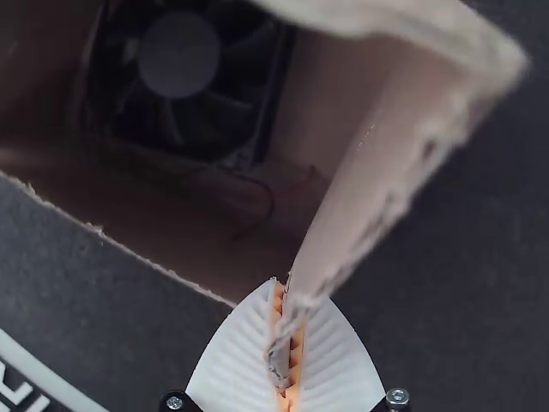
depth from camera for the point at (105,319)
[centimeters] Estimated at 27.8 centimeters.
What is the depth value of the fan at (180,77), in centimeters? Its depth is about 20.5 centimeters.
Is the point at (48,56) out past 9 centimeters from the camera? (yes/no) yes
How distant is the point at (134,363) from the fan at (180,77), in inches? ~7.3 inches
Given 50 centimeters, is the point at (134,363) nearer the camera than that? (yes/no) yes
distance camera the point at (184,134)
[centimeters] I'd estimate 21.7 centimeters.
